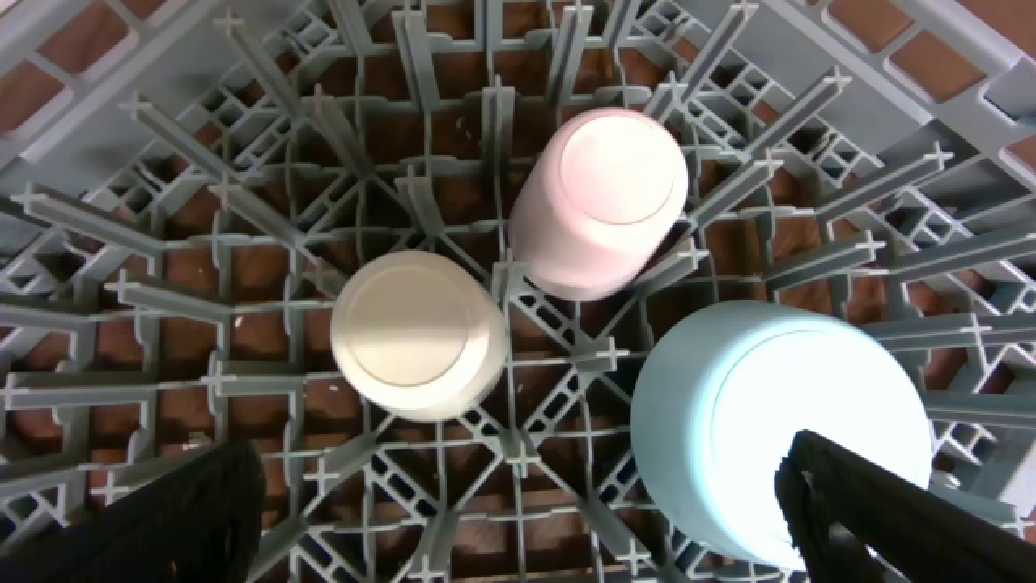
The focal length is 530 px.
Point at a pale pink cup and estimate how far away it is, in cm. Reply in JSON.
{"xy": [599, 204], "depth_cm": 20.0}
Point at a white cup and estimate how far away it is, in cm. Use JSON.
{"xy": [418, 340], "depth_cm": 18.7}
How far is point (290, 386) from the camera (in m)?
0.262
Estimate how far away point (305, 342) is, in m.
0.288
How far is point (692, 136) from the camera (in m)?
0.304
